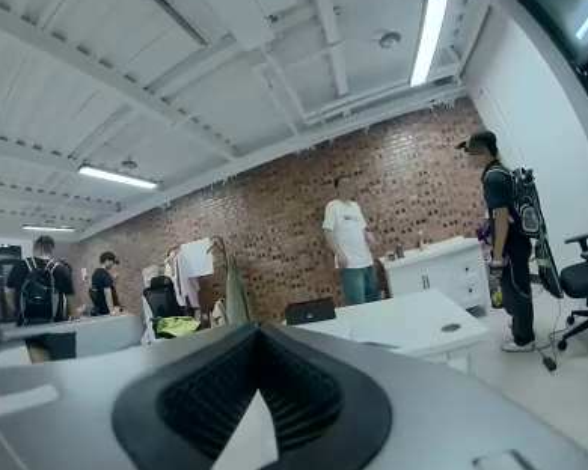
<question>Now determine: the table at column 419, row 320 or the point at column 388, row 246, which is farther from the camera?</question>
<answer>point at column 388, row 246</answer>
<question>Does the point at column 234, row 178 lie beyond 1 m of the camera? Reply YES or NO.</question>
<answer>YES</answer>
<question>What's the range from the camera to the point at column 109, row 208 in meters?</question>
<answer>3.87</answer>
<question>What's the camera depth reading for the point at column 201, row 303 in meters?</question>
<answer>3.35</answer>
